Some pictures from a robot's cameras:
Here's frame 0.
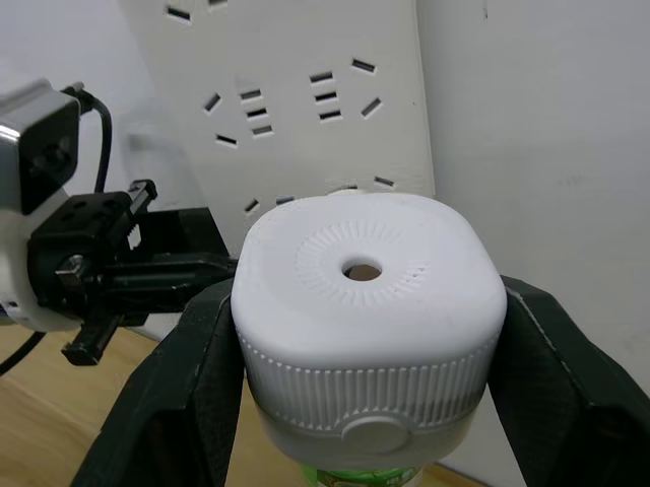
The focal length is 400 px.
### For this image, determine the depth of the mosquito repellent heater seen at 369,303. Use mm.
About 74 mm

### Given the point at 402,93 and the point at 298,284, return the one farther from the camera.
The point at 402,93

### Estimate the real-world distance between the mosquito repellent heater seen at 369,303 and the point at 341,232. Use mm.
About 25 mm

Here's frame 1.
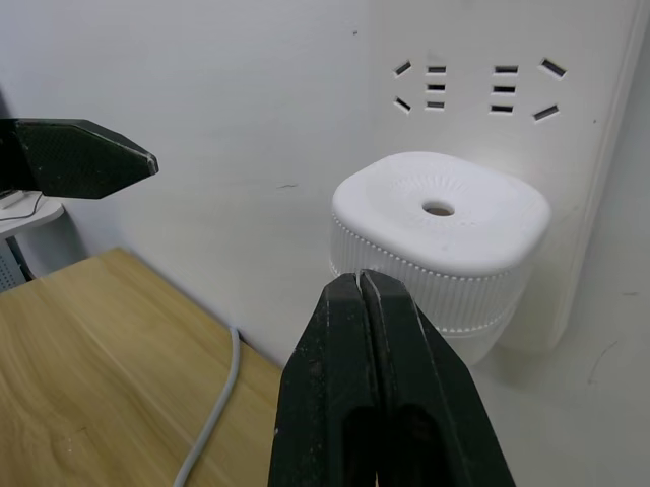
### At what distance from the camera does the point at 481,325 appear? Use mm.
About 108 mm

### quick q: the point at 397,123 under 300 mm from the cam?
Yes

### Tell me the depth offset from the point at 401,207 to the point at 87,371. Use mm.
About 274 mm

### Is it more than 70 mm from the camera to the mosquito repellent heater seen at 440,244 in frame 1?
Yes

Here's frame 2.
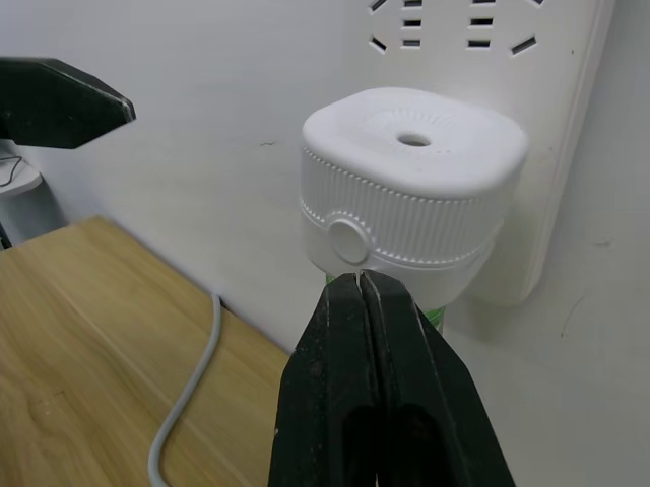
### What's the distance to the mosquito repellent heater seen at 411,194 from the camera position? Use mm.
About 97 mm

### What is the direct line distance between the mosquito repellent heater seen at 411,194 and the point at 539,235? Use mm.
About 89 mm

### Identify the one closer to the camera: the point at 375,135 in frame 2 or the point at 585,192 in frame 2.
The point at 375,135 in frame 2

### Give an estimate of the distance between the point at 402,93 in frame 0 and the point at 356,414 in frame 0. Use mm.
About 106 mm

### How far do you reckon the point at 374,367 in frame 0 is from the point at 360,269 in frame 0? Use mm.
About 26 mm

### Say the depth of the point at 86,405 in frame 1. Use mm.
About 360 mm

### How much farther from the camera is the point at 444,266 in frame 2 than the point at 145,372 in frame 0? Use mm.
44 mm

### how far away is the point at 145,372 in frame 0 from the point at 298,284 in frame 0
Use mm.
About 31 mm

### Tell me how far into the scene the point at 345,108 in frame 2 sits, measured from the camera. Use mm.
About 131 mm

